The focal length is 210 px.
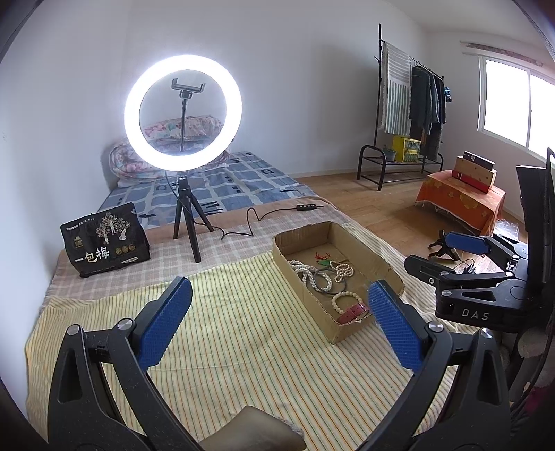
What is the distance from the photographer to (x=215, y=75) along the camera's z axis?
0.352m

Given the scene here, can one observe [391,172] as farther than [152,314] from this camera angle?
Yes

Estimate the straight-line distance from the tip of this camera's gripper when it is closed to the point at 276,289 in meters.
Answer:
0.300

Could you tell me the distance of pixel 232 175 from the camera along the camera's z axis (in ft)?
3.608

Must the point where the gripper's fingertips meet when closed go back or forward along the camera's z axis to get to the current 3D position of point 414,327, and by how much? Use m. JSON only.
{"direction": "back", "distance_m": 0.068}

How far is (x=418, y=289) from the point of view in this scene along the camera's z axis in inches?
15.36

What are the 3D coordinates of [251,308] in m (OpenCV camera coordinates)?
(-0.050, 0.165, 0.370)

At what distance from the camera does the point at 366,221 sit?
133.4cm

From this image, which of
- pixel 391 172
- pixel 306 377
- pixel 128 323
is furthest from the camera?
pixel 391 172

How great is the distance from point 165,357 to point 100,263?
0.318 meters

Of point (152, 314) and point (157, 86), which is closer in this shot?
point (152, 314)

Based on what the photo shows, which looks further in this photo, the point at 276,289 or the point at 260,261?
the point at 260,261

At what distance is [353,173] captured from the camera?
2.243 meters

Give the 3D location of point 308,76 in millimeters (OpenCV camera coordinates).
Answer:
(273, -1263, 1584)

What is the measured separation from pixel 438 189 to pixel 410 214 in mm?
326

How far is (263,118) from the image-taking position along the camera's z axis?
164.5 cm

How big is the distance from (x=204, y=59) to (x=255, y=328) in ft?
1.699

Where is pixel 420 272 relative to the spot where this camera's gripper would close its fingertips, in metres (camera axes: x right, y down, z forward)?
(0.119, 0.010, 0.016)

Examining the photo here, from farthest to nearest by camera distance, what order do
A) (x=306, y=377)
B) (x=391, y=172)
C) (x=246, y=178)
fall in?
(x=391, y=172)
(x=246, y=178)
(x=306, y=377)

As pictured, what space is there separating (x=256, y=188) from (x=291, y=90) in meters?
1.198

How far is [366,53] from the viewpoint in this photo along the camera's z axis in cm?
162.1

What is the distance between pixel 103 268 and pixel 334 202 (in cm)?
148.8

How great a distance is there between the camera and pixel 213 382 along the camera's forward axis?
235 mm

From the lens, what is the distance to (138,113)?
0.335 m

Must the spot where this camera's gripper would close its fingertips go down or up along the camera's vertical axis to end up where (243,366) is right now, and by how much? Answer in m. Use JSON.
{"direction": "down", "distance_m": 0.189}

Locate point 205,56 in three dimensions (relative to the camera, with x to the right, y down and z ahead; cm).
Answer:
(-54.5, -122.3, 119.1)

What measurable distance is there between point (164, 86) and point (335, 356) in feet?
5.702
